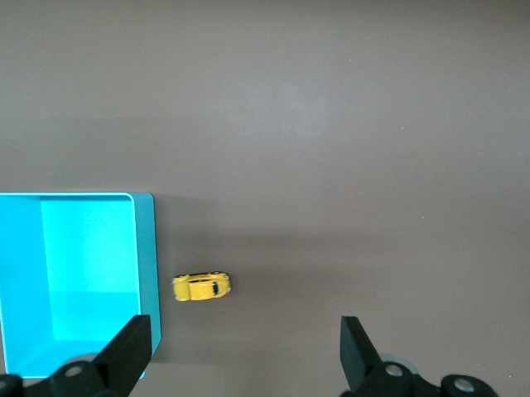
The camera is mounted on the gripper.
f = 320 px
Which way, left or right, should a helper shove the yellow beetle car located at 201,286, as seen by the camera, so the gap between it and the gripper grows? left
The teal bin located at 145,273 should sit in the middle of the final image. Trimming is not allowed, only adding canvas: which side, left or right? left
